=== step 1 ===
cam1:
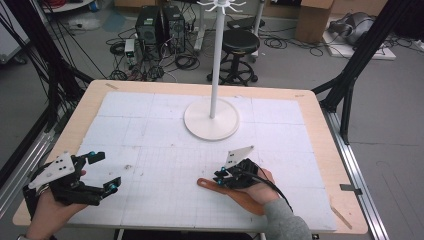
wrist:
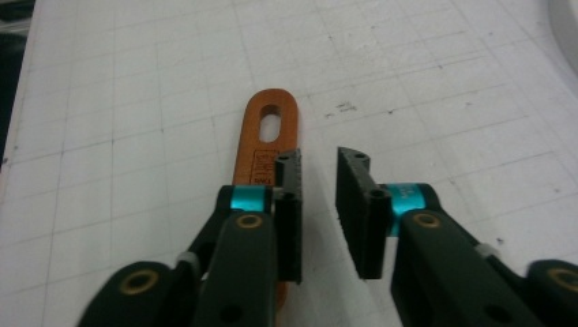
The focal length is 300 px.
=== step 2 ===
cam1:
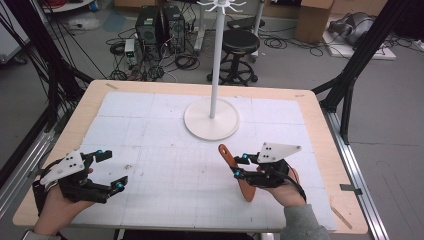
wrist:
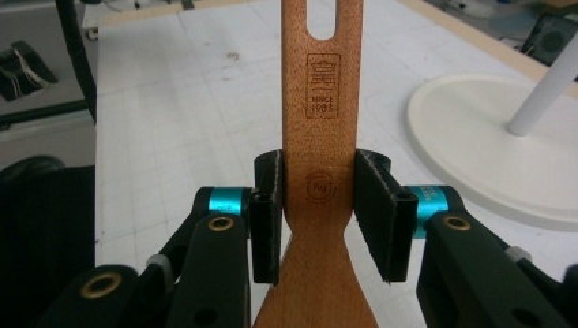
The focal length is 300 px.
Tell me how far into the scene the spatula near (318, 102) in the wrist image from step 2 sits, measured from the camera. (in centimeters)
9.1 cm

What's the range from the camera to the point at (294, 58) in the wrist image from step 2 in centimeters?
9.0 cm

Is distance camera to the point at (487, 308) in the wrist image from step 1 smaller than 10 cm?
Yes

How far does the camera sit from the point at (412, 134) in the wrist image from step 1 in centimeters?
13.2 cm

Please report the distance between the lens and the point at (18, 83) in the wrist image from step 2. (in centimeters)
137.4 cm

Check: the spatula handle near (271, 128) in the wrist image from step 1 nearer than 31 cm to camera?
Yes

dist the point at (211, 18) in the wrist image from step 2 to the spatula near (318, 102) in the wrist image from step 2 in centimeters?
47.3 cm

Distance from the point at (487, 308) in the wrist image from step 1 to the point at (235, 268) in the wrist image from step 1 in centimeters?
4.1 cm

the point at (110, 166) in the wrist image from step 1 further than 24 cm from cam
No

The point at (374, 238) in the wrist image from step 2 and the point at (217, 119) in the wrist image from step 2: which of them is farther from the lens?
The point at (217, 119) in the wrist image from step 2

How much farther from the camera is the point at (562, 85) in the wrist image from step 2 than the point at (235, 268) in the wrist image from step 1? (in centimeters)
19.1 cm

